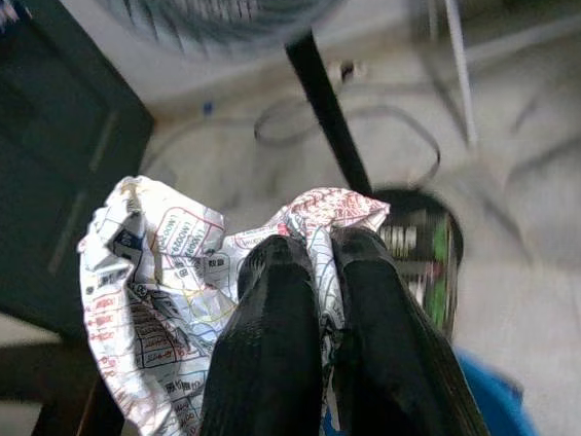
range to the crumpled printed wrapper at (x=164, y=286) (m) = 0.09
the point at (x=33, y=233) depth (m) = 0.92
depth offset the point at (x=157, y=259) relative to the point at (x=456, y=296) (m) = -0.59
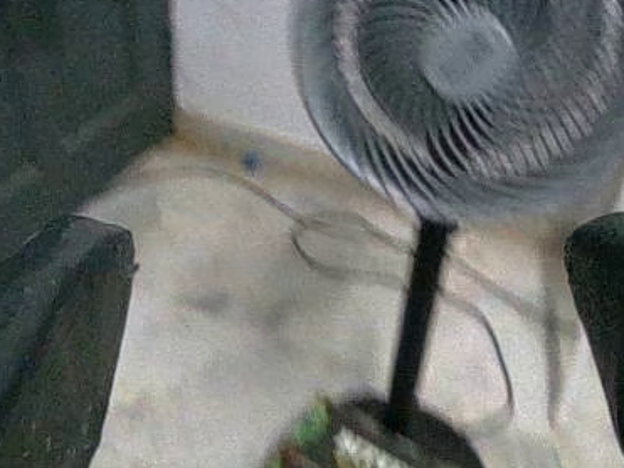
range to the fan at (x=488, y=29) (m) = 0.45
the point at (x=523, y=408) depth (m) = 1.04
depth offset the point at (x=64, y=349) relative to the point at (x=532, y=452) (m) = -0.91
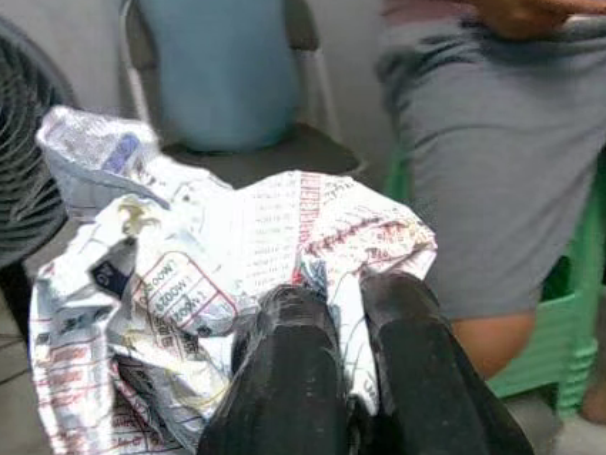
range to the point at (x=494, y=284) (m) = 0.58
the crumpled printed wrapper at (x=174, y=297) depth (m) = 0.10
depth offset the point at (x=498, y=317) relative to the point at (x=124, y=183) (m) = 0.47
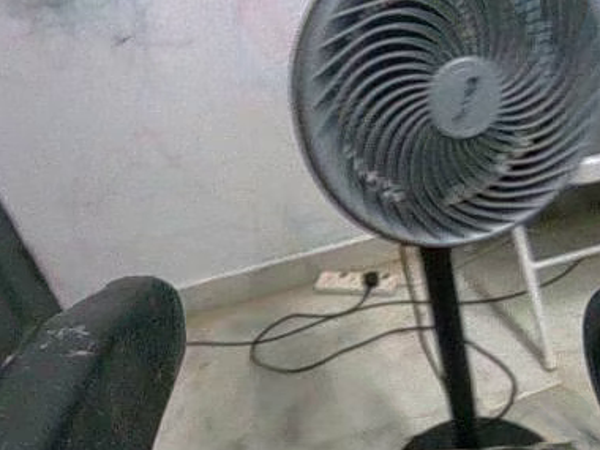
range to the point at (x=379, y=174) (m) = 0.53
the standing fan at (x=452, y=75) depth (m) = 0.50
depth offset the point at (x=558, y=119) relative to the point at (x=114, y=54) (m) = -0.68
